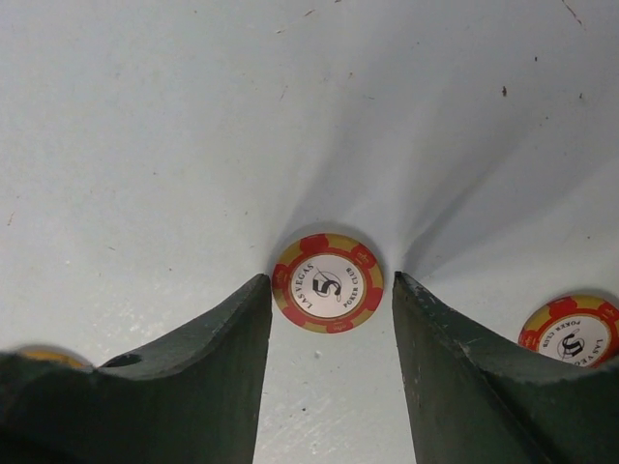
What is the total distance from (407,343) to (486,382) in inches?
2.15

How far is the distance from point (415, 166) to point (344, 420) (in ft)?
0.371

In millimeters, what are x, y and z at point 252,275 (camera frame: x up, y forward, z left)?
(-16, 152, 20)

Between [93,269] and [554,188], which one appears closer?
[554,188]

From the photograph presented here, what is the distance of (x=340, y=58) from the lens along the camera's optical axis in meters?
0.121

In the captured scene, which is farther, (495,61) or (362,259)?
(362,259)

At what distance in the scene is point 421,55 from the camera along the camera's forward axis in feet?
0.390

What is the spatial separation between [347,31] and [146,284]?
11.1cm

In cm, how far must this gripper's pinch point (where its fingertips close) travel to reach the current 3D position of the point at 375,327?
2.7

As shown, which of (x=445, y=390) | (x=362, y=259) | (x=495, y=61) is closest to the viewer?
(x=445, y=390)

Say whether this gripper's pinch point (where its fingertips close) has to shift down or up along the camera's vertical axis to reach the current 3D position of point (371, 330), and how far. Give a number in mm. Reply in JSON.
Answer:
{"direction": "down", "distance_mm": 20}

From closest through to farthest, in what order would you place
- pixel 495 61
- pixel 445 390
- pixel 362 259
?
pixel 445 390, pixel 495 61, pixel 362 259

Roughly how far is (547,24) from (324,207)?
8.4 centimetres

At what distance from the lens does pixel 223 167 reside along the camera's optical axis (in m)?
0.136

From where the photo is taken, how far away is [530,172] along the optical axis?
0.427ft

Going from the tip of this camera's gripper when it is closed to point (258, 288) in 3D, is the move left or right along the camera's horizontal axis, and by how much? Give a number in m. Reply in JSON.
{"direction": "left", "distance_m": 0.023}

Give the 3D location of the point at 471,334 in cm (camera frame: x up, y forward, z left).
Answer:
(-2.2, 8.7, -3.5)

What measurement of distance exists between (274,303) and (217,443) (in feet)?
0.255

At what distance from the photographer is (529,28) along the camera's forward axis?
0.114 meters

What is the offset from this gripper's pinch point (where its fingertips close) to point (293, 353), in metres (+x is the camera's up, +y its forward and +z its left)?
(-0.030, 0.016, 0.014)

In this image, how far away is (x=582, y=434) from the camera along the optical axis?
0.039m

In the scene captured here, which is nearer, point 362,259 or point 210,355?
point 210,355

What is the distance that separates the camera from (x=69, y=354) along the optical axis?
0.171 meters

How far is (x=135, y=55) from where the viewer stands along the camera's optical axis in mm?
125

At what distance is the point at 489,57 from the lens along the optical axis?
0.386 feet

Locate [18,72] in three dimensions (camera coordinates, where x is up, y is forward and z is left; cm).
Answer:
(4.8, 12.9, 8.7)

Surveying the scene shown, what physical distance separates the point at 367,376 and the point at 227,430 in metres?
0.092
